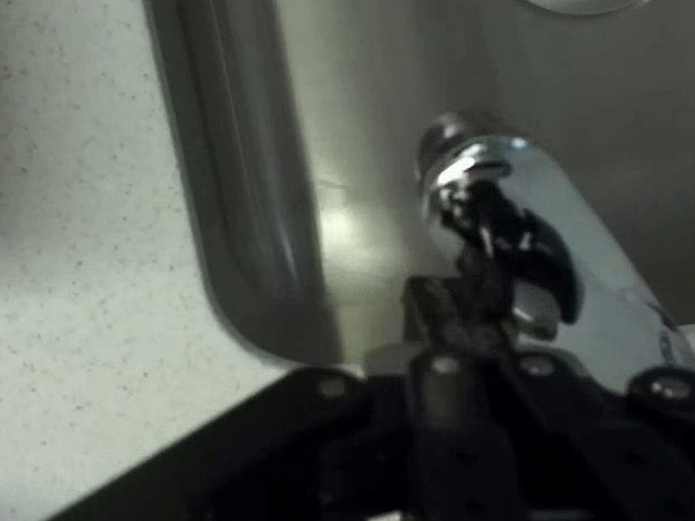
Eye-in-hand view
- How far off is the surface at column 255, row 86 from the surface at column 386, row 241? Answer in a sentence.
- As the crow flies, the surface at column 386, row 241 to the surface at column 255, row 86 is 111 mm.
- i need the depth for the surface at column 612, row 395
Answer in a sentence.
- The depth of the surface at column 612, row 395 is 130 mm.
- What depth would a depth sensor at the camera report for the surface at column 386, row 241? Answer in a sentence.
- The surface at column 386, row 241 sits 447 mm from the camera.
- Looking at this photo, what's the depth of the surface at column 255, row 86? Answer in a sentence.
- The z-distance from the camera to the surface at column 255, row 86 is 409 mm.
